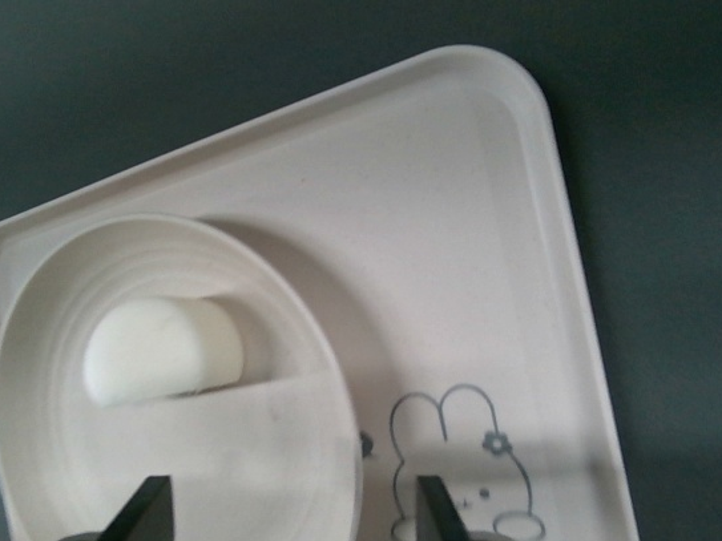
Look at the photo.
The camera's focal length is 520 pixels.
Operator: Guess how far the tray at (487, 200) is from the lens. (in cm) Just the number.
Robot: 18.4
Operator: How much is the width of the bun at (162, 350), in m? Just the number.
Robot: 0.038
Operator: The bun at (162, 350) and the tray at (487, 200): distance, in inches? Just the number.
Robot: 5.2
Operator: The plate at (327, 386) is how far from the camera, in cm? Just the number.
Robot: 21.2
